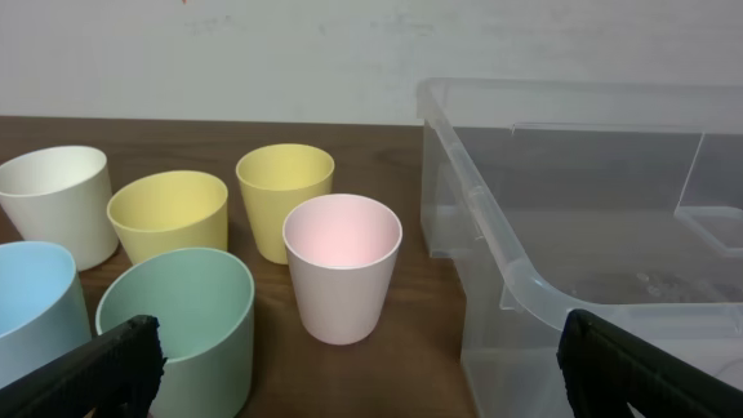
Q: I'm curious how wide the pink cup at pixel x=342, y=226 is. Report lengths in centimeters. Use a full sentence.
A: The breadth of the pink cup at pixel x=342, y=226 is about 6.5cm.
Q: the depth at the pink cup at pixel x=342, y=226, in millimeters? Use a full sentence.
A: From the viewpoint of this photo, the pink cup at pixel x=342, y=226 is 304mm away.
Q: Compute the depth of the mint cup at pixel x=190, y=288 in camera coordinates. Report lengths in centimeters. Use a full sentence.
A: The distance between the lens and the mint cup at pixel x=190, y=288 is 25.3cm.
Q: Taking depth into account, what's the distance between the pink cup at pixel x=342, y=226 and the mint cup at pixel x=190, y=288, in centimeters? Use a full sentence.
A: The 3D distance between the pink cup at pixel x=342, y=226 and the mint cup at pixel x=190, y=288 comes to 10.9cm.
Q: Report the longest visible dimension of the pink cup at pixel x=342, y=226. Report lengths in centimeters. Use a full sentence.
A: Measured along its longest side, the pink cup at pixel x=342, y=226 is about 10.0cm.
